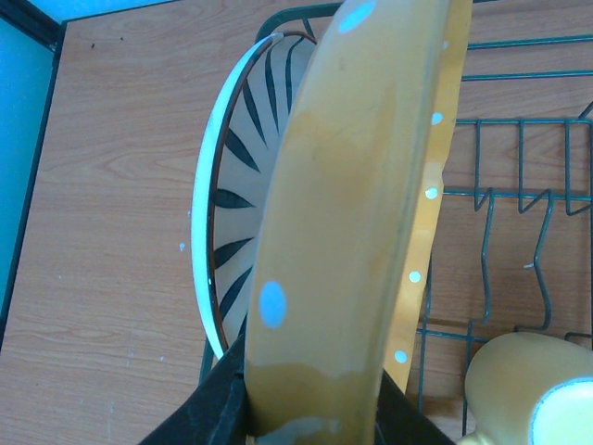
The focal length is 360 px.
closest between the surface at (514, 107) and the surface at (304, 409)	The surface at (304, 409).
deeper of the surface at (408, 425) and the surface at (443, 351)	The surface at (443, 351).
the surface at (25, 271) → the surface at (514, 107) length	53.1 centimetres.
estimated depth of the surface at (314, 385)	6.1 centimetres.
